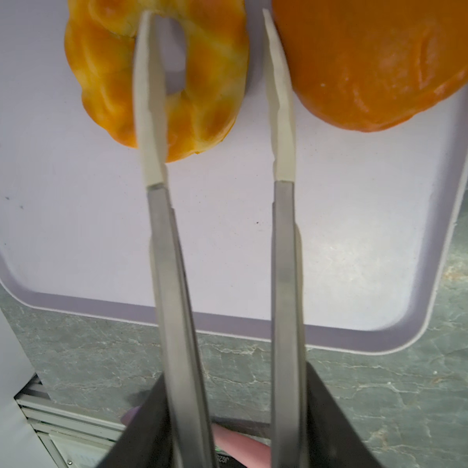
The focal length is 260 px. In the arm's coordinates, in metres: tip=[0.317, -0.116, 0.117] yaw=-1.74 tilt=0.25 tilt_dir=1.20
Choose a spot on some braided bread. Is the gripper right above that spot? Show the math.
Braided bread: at (202, 108)
Spot straight below the gripper: (264, 247)
Offset right in the picture ≈ -0.034 m
Offset up in the picture ≈ 0.084 m
Picture right, in the arm's axes = (cos(yaw), sin(yaw)) = (cos(-1.74), sin(-1.74)) = (-0.168, -0.986)
Picture up, in the arm's axes = (-sin(yaw), cos(yaw)) = (0.986, -0.168)
Move = offset right · picture right + offset up · picture up = -0.034 · (-0.168, -0.986) + 0.084 · (0.986, -0.168) = (0.089, 0.019) m
New position = tip + move = (0.317, -0.116) + (0.089, 0.019) = (0.406, -0.097) m
Distance to move = √(0.089² + 0.019²) = 0.091 m
Lined up (within 0.02 m)? 0.091 ≥ 0.02, so no
